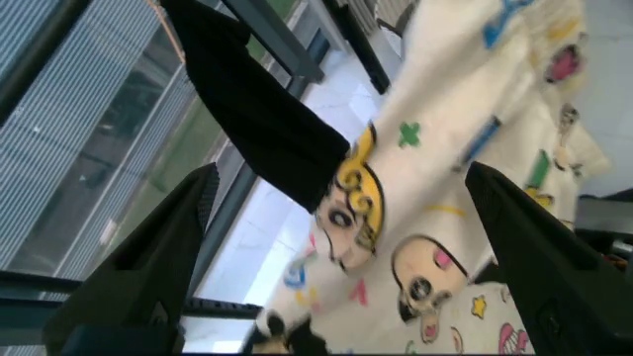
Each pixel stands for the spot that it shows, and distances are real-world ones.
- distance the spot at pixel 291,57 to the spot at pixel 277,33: 0.2 meters
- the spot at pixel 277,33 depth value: 1.6 meters
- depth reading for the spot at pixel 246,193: 1.6 meters
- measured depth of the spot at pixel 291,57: 1.8 meters
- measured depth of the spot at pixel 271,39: 1.7 meters
